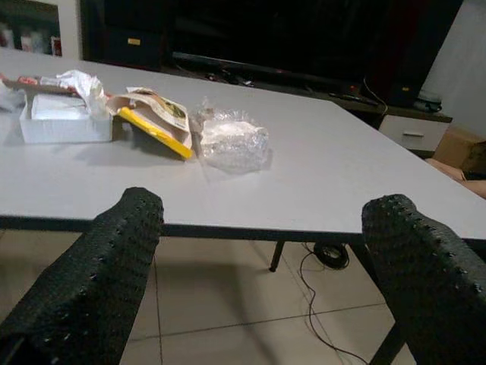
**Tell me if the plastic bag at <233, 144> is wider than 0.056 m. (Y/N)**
Y

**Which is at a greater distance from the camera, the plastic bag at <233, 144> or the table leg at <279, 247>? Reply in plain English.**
I'd go with the table leg.

